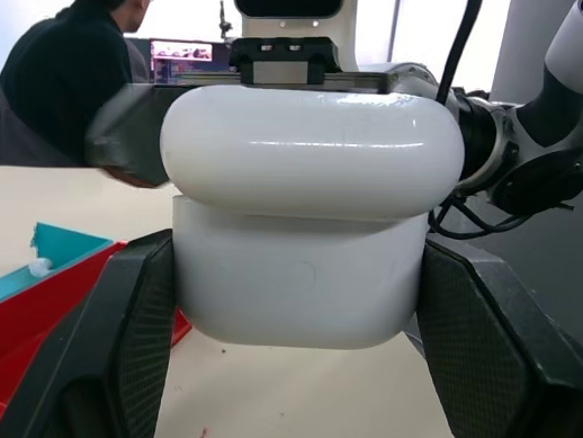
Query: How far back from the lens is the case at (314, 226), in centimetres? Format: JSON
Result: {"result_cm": 8.2}
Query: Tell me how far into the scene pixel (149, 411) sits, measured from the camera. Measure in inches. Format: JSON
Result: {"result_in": 2.8}
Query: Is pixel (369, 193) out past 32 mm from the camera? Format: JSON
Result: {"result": true}
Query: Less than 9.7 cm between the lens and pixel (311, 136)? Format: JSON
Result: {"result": true}
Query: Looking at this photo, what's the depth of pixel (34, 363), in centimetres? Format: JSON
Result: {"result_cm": 5.9}
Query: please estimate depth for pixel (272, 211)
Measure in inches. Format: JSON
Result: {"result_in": 3.0}
